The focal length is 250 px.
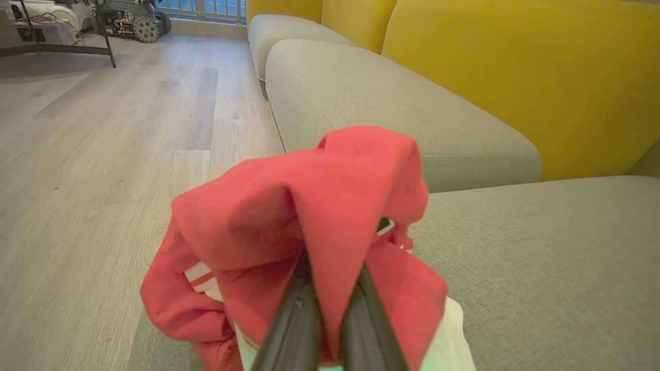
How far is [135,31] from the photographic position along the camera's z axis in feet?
7.269

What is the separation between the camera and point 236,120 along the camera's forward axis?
1.267 metres

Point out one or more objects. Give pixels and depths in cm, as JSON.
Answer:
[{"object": "seat", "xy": [542, 268], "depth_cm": 25.3}]

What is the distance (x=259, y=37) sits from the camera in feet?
4.806

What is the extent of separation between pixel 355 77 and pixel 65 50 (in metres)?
1.926

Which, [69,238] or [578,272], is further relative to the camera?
[69,238]

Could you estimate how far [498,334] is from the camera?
0.192m

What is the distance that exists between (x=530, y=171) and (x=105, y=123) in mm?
1527

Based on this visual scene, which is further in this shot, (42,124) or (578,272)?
(42,124)

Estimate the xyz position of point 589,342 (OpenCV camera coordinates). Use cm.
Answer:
(20.3, 12.2, 19.3)

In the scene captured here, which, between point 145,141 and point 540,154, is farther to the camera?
point 145,141

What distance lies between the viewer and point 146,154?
0.941 metres

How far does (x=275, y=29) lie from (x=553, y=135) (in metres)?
1.383

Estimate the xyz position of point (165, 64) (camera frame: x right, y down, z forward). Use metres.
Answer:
(-1.174, -0.875, 1.830)

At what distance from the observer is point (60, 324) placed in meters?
0.471

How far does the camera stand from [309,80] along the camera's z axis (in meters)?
0.762

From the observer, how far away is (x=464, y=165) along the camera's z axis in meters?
0.525

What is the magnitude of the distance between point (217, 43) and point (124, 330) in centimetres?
278.4
